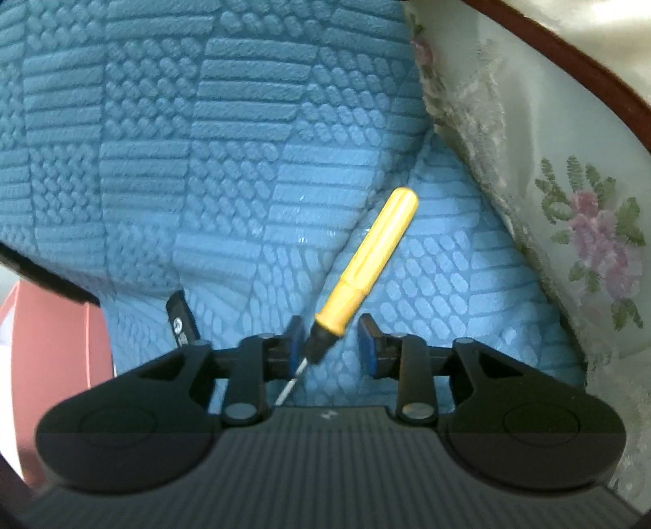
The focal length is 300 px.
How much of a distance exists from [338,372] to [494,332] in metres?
0.088

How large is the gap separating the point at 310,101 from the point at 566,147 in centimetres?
14.3

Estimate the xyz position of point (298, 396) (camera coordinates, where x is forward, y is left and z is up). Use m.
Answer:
(0.159, 0.018, -0.085)

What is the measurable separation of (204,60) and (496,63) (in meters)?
0.147

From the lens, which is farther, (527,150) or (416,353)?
(527,150)

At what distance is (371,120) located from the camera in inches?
7.40

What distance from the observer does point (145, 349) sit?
0.710 ft

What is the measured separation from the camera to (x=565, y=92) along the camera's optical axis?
0.227 feet

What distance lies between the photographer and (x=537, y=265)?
13.1 cm

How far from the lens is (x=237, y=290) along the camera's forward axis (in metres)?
0.207

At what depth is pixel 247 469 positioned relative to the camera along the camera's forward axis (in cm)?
3.9

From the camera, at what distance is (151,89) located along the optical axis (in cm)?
13.3

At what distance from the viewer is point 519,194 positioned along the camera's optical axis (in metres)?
0.125

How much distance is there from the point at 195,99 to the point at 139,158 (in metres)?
0.058

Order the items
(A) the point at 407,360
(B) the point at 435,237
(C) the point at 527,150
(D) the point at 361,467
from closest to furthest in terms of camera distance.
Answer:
(D) the point at 361,467
(A) the point at 407,360
(C) the point at 527,150
(B) the point at 435,237

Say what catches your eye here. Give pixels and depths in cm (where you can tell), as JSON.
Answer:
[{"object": "cushion", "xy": [204, 163], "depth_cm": 18.4}, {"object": "floral cloth", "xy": [590, 228]}, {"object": "screwdriver", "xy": [366, 265], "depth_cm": 14.5}, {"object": "black stick", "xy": [182, 322], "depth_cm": 20.2}]

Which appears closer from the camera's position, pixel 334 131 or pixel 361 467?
pixel 361 467

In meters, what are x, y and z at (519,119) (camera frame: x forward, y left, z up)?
(0.102, -0.082, 0.055)
